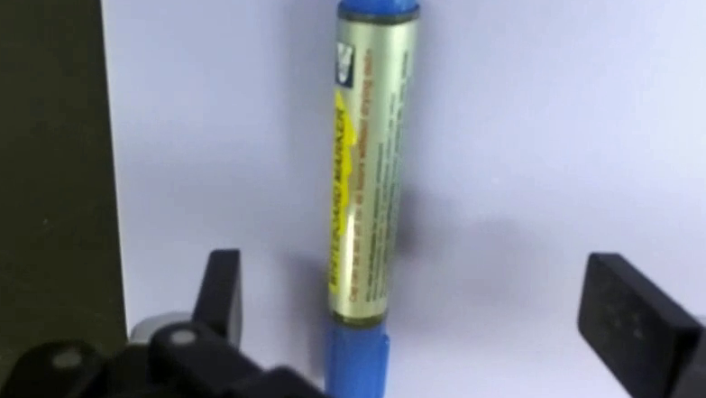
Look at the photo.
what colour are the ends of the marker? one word Blue
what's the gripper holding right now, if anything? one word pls Nothing
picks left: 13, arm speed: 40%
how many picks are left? There are 13 picks left.
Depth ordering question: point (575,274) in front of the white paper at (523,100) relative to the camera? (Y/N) N
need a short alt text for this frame A whiteboard marker lies on a plain white surface.
